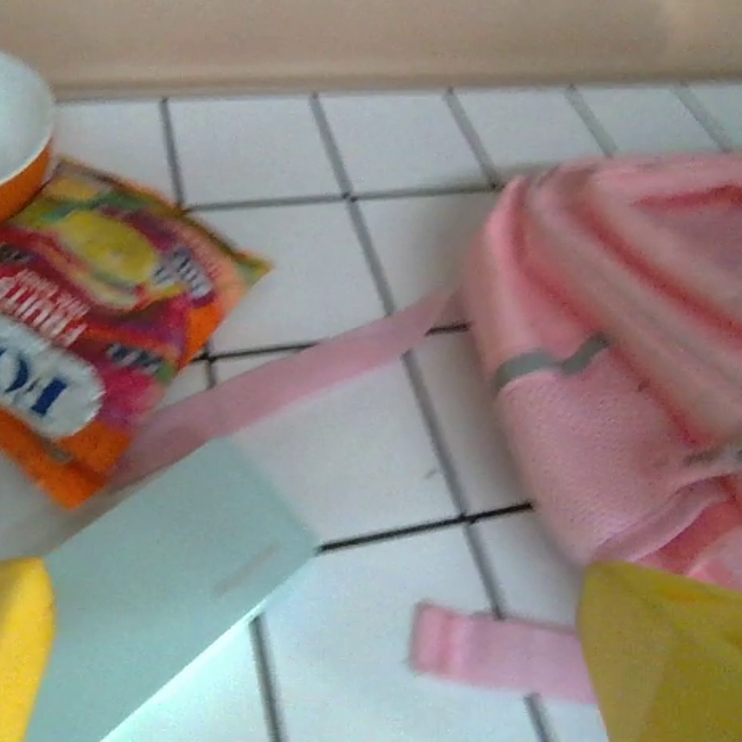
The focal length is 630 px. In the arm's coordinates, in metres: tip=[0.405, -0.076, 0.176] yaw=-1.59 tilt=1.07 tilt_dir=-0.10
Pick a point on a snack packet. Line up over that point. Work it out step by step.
Snack packet: at (54, 335)
Spot straight below the gripper: (244, 709)
Error right in the picture ≈ -0.090 m
Error up in the picture ≈ 0.135 m
Picture right, in the arm's axes = (cos(yaw), sin(yaw)) = (cos(-1.59), sin(-1.59)) = (-0.019, -1.000)
Picture up, in the arm's axes = (-sin(yaw), cos(yaw)) = (1.000, -0.019)
Move = error right * picture right + error up * picture up = -0.090 * (-0.019, -1.000) + 0.135 * (1.000, -0.019) = (0.137, 0.087) m
New position = tip + move = (0.405, -0.076) + (0.137, 0.087) = (0.542, 0.011) m
Distance to move = sqrt(0.137^2 + 0.087^2) = 0.162 m
Lined up to begin with (within 0.02 m)? 0.162 >= 0.02, so no
